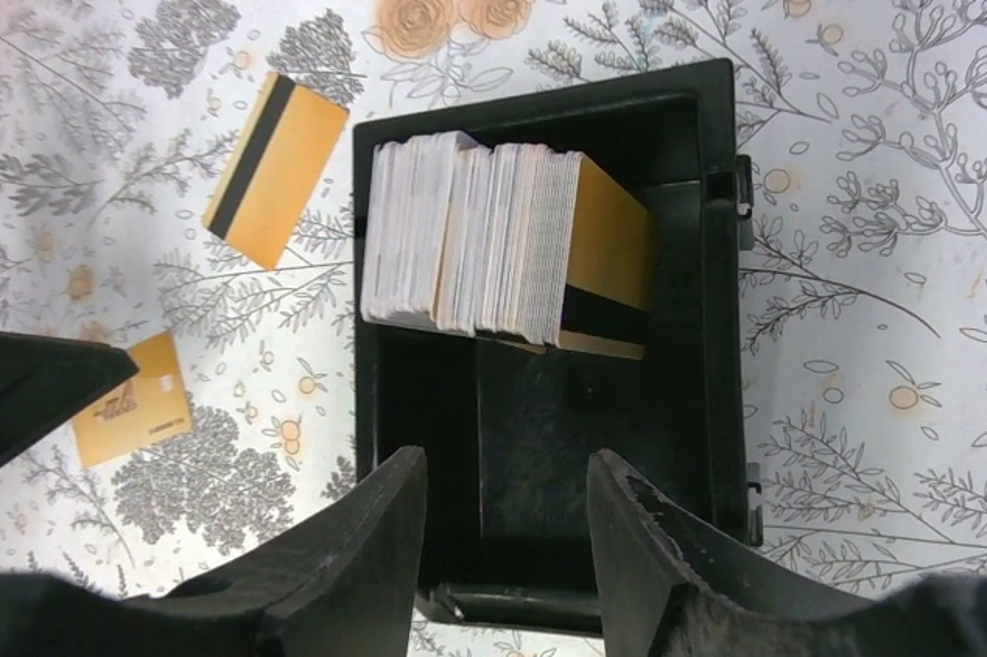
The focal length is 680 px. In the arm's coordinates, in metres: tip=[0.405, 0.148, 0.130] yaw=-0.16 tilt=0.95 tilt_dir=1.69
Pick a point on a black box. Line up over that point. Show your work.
Black box: at (509, 413)
Spot straight below the gripper: (623, 432)
Gap right in the image ~ -0.048 m
Gap up in the image ~ 0.007 m
Image right, in the arm's axes = (cos(yaw), sin(yaw)) = (cos(-0.16), sin(-0.16)) = (0.987, -0.159)
Image up, in the arm's axes = (-sin(yaw), cos(yaw)) = (0.159, 0.987)
Move = gap right * image right + gap up * image up = -0.048 * (0.987, -0.159) + 0.007 * (0.159, 0.987) = (-0.046, 0.015) m
Goal = tip + move = (0.405, 0.148) + (-0.046, 0.015) = (0.359, 0.163) m
Length of the move = sqrt((-0.046)**2 + 0.015**2) = 0.048 m
Lined up before the move (within 0.02 m)? 0.048 >= 0.02, so no
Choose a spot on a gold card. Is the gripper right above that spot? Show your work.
Gold card: at (137, 413)
Spot straight below the gripper: (623, 432)
Gap right in the image ~ -0.263 m
Gap up in the image ~ 0.006 m
Image right, in the arm's axes = (cos(yaw), sin(yaw)) = (cos(-0.16), sin(-0.16)) = (0.987, -0.159)
Image up, in the arm's axes = (-sin(yaw), cos(yaw)) = (0.159, 0.987)
Move = gap right * image right + gap up * image up = -0.263 * (0.987, -0.159) + 0.006 * (0.159, 0.987) = (-0.259, 0.048) m
Goal = tip + move = (0.405, 0.148) + (-0.259, 0.048) = (0.146, 0.196) m
Length of the move = sqrt((-0.259)**2 + 0.048**2) = 0.263 m
Lined up (within 0.02 m)? 0.263 >= 0.02, so no
